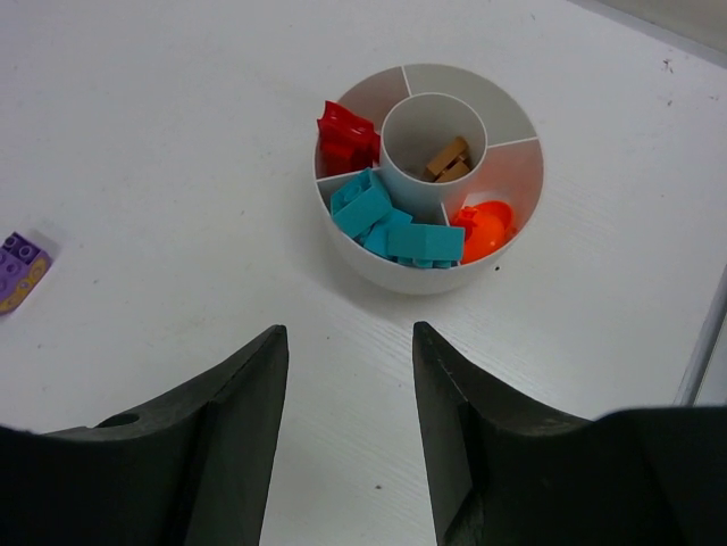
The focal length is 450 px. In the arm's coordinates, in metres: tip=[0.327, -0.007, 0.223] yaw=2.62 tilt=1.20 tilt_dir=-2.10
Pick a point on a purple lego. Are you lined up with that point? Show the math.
Purple lego: at (26, 262)
Spot straight below the gripper: (357, 387)
Error right in the picture ~ -0.258 m
Error up in the picture ~ 0.096 m
Picture right, in the arm's axes = (cos(yaw), sin(yaw)) = (cos(2.62), sin(2.62)) = (-0.867, 0.498)
Picture up, in the arm's axes = (-sin(yaw), cos(yaw)) = (-0.498, -0.867)
Move = error right * picture right + error up * picture up = -0.258 * (-0.867, 0.498) + 0.096 * (-0.498, -0.867) = (0.176, -0.212) m
New position = tip + move = (0.327, -0.007) + (0.176, -0.212) = (0.503, -0.219) m
Length of the move = sqrt(0.176**2 + (-0.212)**2) = 0.276 m
Lined up (within 0.02 m)? 0.276 >= 0.02, so no
